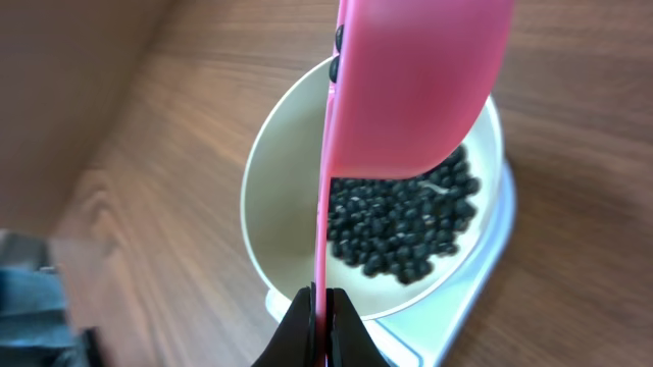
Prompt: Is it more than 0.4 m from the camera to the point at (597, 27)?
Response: no

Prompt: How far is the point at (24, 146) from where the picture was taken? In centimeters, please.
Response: Estimated at 69 cm.

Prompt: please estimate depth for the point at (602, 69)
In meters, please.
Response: It's about 0.22 m away.

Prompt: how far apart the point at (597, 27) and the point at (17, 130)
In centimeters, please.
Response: I get 94 cm.

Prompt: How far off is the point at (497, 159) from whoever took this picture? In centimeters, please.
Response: It's roughly 14 cm from the lens.

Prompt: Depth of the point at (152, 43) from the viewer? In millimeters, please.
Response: The camera is 749 mm from the point at (152, 43).

